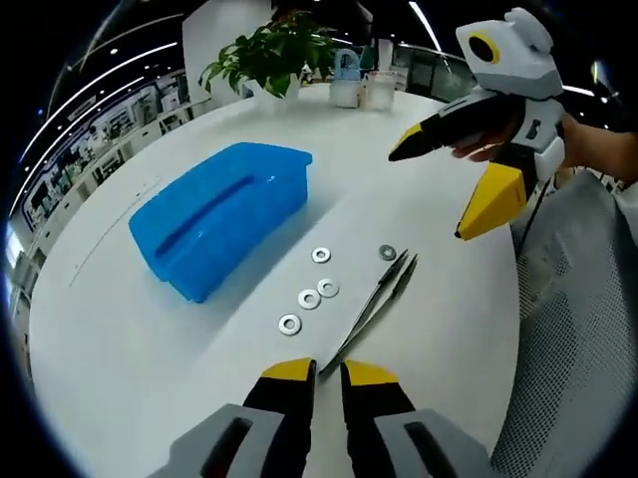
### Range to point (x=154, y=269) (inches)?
Looks like 4.1 in.

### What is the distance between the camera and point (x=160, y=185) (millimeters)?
I'd say 279 mm.

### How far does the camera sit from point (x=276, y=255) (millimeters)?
Point (x=276, y=255) sits about 178 mm away.

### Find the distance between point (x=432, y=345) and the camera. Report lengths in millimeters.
127 mm.

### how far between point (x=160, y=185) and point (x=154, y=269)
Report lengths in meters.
The distance is about 0.292 m.

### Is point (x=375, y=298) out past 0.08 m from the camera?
Yes.

